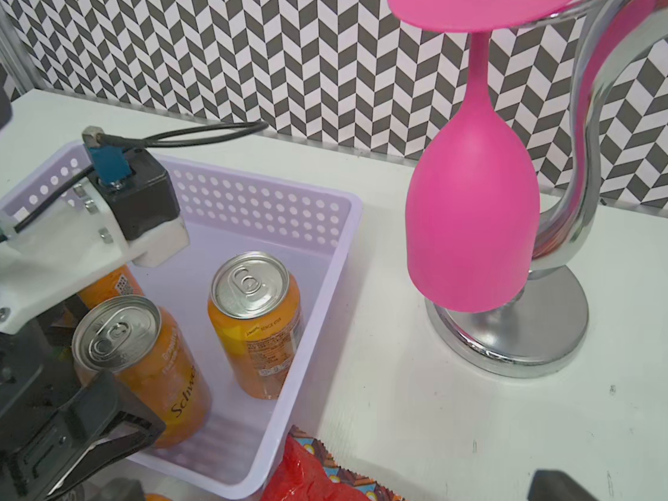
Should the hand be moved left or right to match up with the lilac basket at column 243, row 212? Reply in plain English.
Left, as far as I can tell.

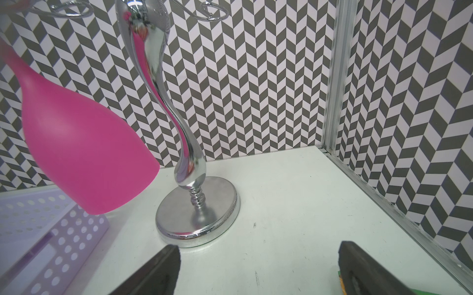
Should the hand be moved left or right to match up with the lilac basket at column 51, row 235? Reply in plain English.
Left, as far as I can tell.

